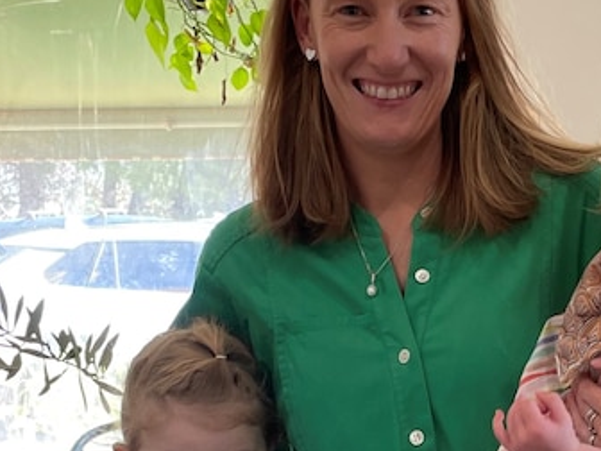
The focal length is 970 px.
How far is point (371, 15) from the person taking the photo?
3.53ft

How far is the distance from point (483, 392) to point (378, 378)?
120mm

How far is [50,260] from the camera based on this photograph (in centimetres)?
393

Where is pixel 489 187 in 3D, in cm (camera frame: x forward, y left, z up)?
(110, -22, 4)

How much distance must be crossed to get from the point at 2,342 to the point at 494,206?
0.54 metres

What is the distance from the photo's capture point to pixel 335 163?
1.18 metres

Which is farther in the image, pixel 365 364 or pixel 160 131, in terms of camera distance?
pixel 160 131

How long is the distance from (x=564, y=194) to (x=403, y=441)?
343 millimetres

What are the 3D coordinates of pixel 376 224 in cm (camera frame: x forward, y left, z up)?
(115, -9, 0)

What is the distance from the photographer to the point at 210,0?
3.32m

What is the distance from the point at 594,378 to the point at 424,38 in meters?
0.41

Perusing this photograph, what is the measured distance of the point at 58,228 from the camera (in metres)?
3.91

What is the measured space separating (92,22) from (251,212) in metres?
2.80

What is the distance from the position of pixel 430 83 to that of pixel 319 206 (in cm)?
20

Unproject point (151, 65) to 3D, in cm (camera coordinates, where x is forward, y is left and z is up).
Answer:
(383, 57, 62)

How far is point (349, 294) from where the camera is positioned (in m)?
1.12

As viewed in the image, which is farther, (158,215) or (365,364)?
(158,215)

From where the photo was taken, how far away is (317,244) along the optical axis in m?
1.16

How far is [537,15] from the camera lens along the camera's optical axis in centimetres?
335

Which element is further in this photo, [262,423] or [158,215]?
[158,215]

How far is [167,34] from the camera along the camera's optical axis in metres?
3.47
